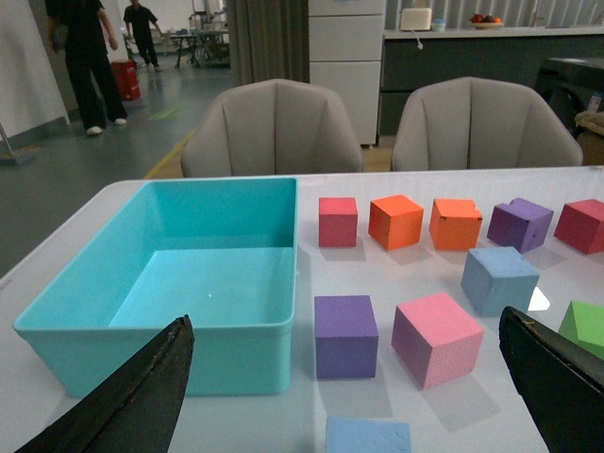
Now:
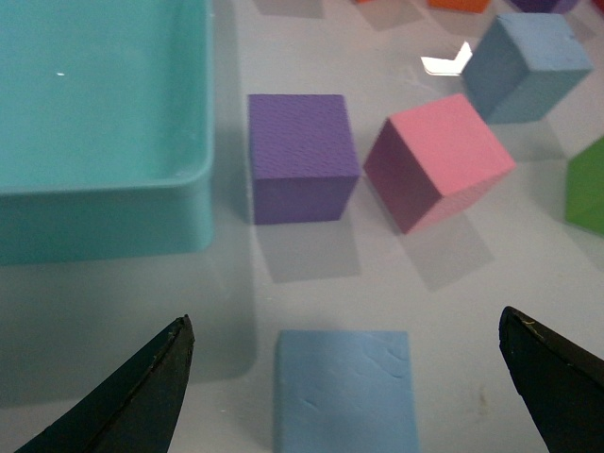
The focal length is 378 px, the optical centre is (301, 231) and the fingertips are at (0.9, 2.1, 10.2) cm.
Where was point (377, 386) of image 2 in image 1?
out of view
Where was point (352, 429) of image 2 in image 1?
out of view
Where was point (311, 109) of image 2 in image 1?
[350, 302]
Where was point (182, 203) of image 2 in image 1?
[276, 341]
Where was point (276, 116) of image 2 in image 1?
[329, 306]
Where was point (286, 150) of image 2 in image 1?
[334, 323]
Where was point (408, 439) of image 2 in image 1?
out of view
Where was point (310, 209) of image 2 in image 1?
[352, 365]
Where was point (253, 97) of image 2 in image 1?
[317, 298]
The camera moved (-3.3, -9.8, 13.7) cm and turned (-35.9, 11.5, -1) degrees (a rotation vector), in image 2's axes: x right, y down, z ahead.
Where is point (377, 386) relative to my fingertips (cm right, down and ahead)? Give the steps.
In image 1: out of view, so can't triangulate
Depth ≈ 16.7 cm
Right of the camera = (x - centre x) * depth / focal length = (377 - 301) * 16.7 / 378 = 3.4 cm
Down from the camera = (y - centre y) * depth / focal length = (386 - 231) * 16.7 / 378 = 6.8 cm
From the fingertips = (right, down, depth) - fingertips = (3.4, 6.8, 16.7) - (0.9, 2.1, 10.2) = (2.5, 4.7, 6.5) cm
Is that point where the fingertips would close? no
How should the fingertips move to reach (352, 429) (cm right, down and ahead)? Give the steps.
In image 1: out of view, so can't triangulate
Depth ≈ 15.8 cm
Right of the camera = (x - centre x) * depth / focal length = (352 - 301) * 15.8 / 378 = 2.1 cm
Down from the camera = (y - centre y) * depth / focal length = (429 - 231) * 15.8 / 378 = 8.3 cm
From the fingertips = (right, down, depth) - fingertips = (2.1, 8.3, 15.8) - (0.9, 2.1, 10.2) = (1.2, 6.2, 5.6) cm
Is that point where the fingertips would close? no
